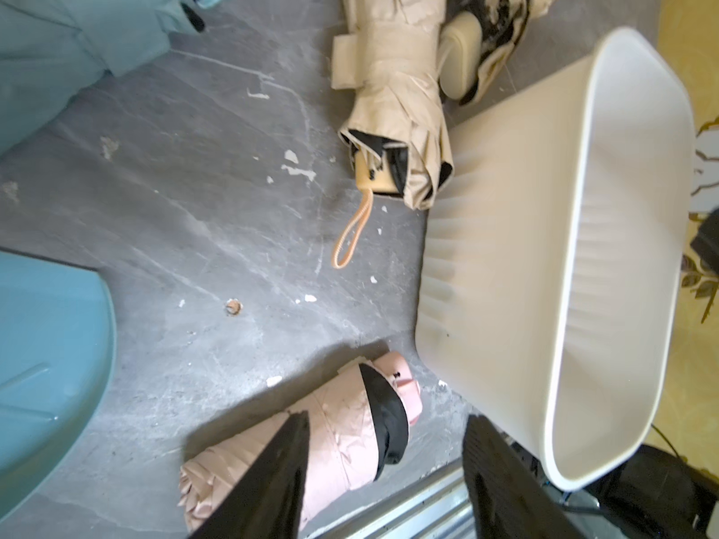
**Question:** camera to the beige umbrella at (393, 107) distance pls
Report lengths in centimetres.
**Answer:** 18.0 cm.

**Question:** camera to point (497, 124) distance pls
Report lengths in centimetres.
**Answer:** 19.6 cm.

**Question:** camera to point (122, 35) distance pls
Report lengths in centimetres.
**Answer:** 14.0 cm.

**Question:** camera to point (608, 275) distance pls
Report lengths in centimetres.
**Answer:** 25.3 cm.

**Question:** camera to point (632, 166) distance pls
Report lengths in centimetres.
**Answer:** 23.6 cm.

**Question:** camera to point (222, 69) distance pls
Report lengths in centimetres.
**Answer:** 18.6 cm.

